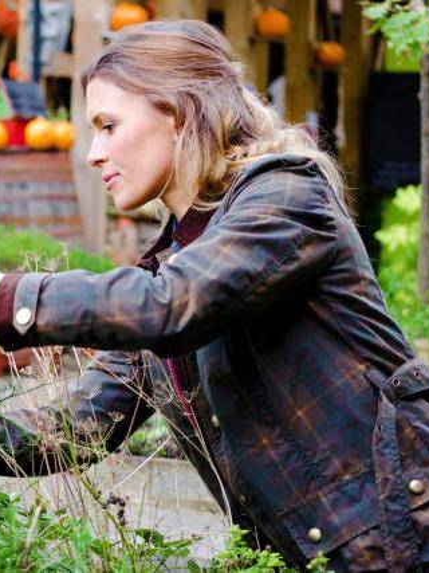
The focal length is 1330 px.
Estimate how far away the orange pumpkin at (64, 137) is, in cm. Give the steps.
Endpoints: (63, 120), (63, 150)
Physical size ≈ 16.9 cm
Size in pixels = 150 − 120 = 30 px
Distance from the camera = focal length × physical size ÷ size in pixels = 1330 × 16.9 ÷ 30 = 749.2 cm
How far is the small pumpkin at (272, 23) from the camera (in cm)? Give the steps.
Endpoints: (254, 23), (290, 23)
Physical size ≈ 21.5 cm
Size in pixels = 290 − 254 = 36 px
Distance from the camera = focal length × physical size ÷ size in pixels = 1330 × 21.5 ÷ 36 = 794.3 cm
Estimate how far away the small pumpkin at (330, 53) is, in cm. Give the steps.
Endpoints: (316, 53), (345, 53)
Physical size ≈ 18.8 cm
Size in pixels = 345 − 316 = 29 px
Distance from the camera = focal length × physical size ÷ size in pixels = 1330 × 18.8 ÷ 29 = 862.2 cm
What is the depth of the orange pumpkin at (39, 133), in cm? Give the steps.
Endpoints: (39, 116), (39, 150)
Physical size ≈ 18.3 cm
Size in pixels = 150 − 116 = 34 px
Distance from the camera = focal length × physical size ÷ size in pixels = 1330 × 18.3 ÷ 34 = 715.9 cm
